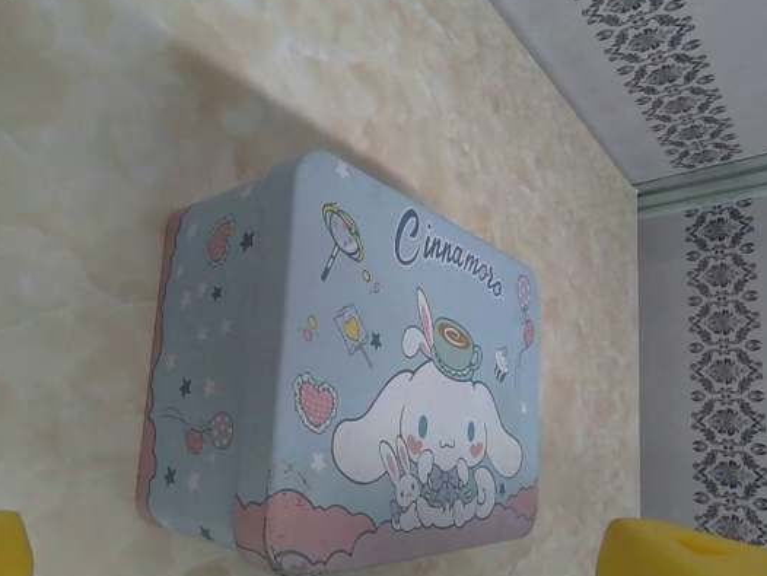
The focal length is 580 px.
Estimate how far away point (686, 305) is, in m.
0.713
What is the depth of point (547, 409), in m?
0.468
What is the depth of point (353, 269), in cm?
18.5
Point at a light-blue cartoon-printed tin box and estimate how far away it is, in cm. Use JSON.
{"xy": [343, 395], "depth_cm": 17.9}
